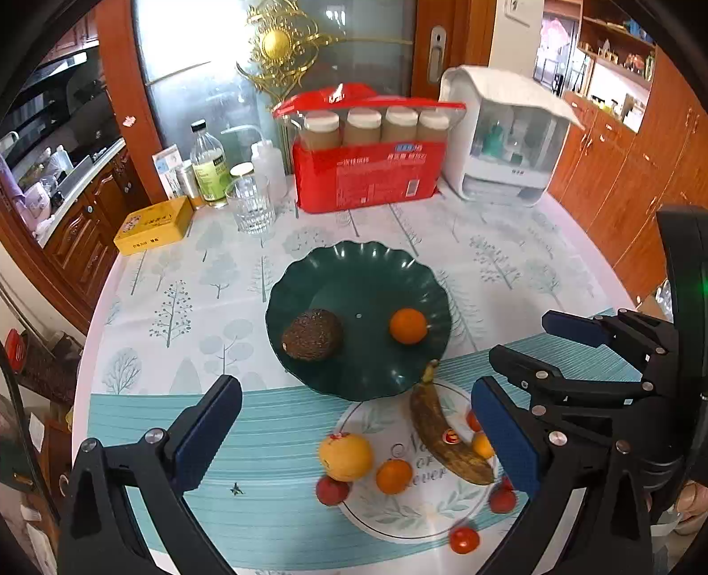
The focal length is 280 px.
> Is the point at 470,314 nearer than 190 mm to the camera or not? Write 1 for yes and 0 for no.
0
> Find the distance between the larger yellow fruit located at 345,456 and the small orange citrus located at 393,477. (in mm)
54 mm
> What's nearer the camera in this picture, the point at 340,272 or the larger yellow fruit located at 345,456?
The larger yellow fruit located at 345,456
> The point at 435,469 and the point at 514,372: which one is nearer to the camera?
The point at 514,372
> Looking at this photo, what's the depth of the small orange citrus located at 393,477 in mm?
218 mm
> How much distance separates the camera from the red fruit located at 331,490 in mm?
214 mm
> which of the point at 383,327 and the point at 417,475 does the camera see from farther away
The point at 383,327
